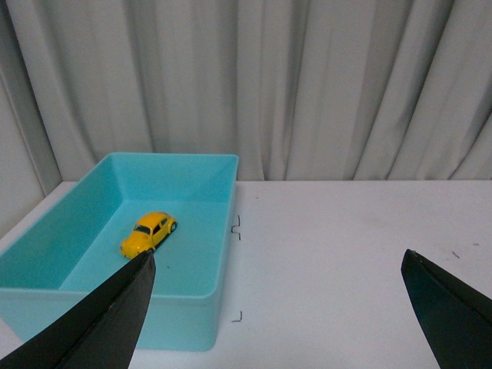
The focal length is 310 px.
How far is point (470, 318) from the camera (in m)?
0.074
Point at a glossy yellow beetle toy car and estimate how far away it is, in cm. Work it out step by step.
Position in the image: (154, 226)
Edge pixels: (126, 256), (167, 213)
Size in the image = √((167 − 126)² + (256 − 213)²) = 59 px
Actual size ≈ 8.7 cm
Distance from the camera = focal length × actual size ÷ size in the image = 310 × 8.7 ÷ 59 = 45.7 cm
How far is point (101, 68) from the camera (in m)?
0.519
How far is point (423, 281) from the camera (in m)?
0.090
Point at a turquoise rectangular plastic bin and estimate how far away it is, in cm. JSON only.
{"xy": [67, 254], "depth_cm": 42.4}
